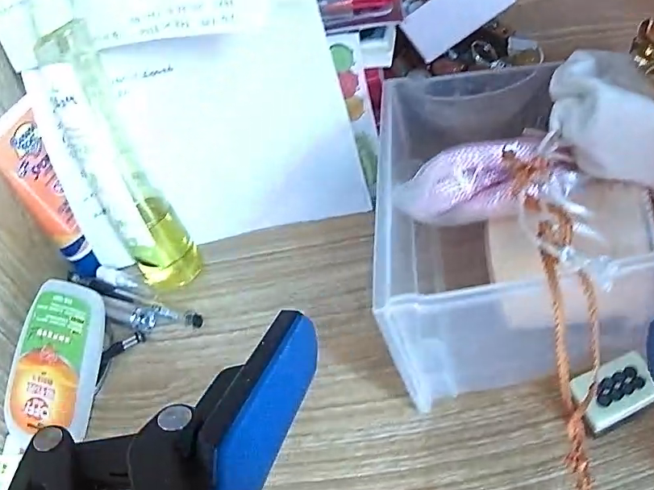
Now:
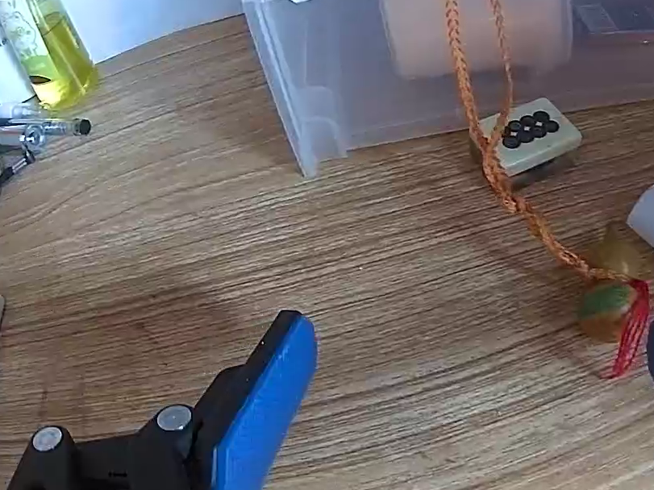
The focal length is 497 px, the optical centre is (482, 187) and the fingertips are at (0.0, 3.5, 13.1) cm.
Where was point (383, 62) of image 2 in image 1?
[489, 314]
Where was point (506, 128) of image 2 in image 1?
[599, 385]
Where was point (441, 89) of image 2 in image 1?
[543, 338]
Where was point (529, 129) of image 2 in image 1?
[619, 386]
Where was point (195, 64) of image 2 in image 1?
[303, 271]
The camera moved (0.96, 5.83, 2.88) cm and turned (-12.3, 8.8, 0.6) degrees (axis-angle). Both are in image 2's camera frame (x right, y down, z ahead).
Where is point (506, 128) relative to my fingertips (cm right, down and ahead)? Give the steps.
Same point in image 1: (599, 385)
Lens distortion: too large to triangulate
Depth by eye: about 17.3 cm
Right of the camera = (x - centre x) * depth / focal length = (506 - 482) * 17.3 / 497 = 0.8 cm
Down from the camera = (y - centre y) * depth / focal length = (128 - 187) * 17.3 / 497 = -2.1 cm
Offset = (right, down, depth) - fingertips = (0.8, -2.1, 17.3) - (0.0, 3.5, 13.1) = (0.8, -5.6, 4.2) cm
Between the fingers? no
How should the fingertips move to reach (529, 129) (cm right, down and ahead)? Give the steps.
Same point in image 1: (619, 386)
Lens distortion: too large to triangulate
Depth by eye: about 17.3 cm
Right of the camera = (x - centre x) * depth / focal length = (529 - 482) * 17.3 / 497 = 1.6 cm
Down from the camera = (y - centre y) * depth / focal length = (129 - 187) * 17.3 / 497 = -2.0 cm
Offset = (right, down, depth) - fingertips = (1.6, -2.0, 17.3) - (0.0, 3.5, 13.1) = (1.6, -5.5, 4.2) cm
Between the fingers? no
